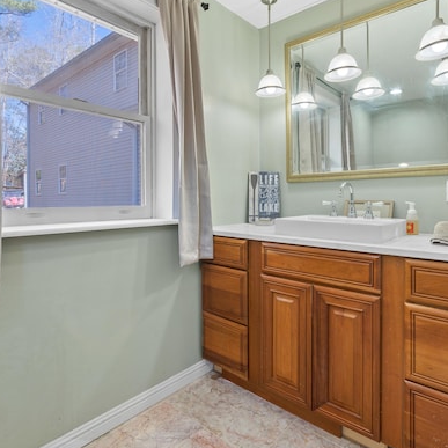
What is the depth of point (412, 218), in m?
1.62
